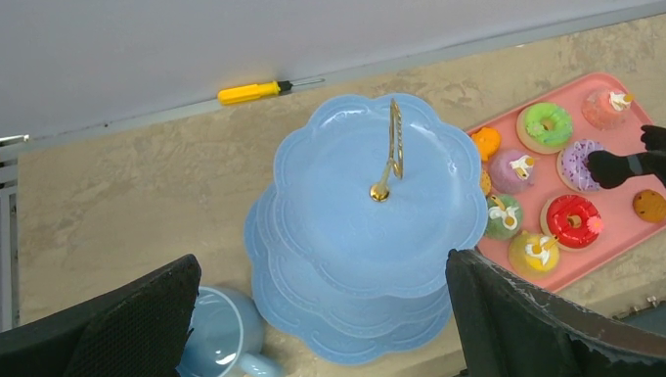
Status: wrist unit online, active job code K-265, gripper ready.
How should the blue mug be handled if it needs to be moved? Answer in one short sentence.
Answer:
Grip it by its handle and keep it upright.
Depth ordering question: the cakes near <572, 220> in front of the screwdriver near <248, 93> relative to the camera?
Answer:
Yes.
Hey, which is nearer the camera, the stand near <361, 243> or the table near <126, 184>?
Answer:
stand
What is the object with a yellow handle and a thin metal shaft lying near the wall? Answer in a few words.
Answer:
A screwdriver
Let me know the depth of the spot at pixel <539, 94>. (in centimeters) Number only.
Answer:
57.1
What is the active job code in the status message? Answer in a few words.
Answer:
K-265
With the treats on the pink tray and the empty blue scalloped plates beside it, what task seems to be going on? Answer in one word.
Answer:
Plating
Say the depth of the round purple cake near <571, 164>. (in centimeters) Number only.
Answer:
50.6
